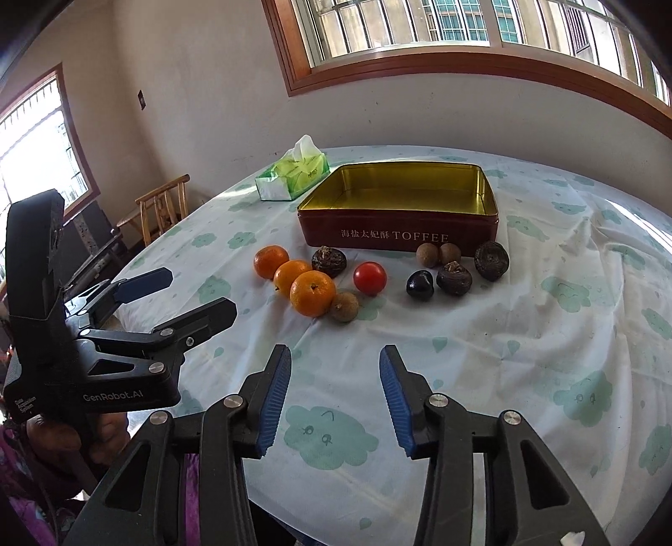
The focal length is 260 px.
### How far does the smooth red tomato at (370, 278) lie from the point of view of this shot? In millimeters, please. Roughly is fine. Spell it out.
Two hundred thirty-two millimetres

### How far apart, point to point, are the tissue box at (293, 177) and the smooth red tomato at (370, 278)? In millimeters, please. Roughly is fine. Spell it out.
Three hundred nine millimetres

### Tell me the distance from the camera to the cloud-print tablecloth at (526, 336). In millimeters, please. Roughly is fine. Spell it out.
One hundred sixty-seven millimetres

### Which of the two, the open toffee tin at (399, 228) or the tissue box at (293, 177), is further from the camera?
The tissue box

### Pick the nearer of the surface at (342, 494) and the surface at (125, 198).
The surface at (342, 494)

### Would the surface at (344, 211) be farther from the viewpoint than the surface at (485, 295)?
Yes

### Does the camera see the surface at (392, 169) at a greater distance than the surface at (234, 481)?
Yes

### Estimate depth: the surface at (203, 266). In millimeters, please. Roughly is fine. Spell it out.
Three hundred sixty-three millimetres

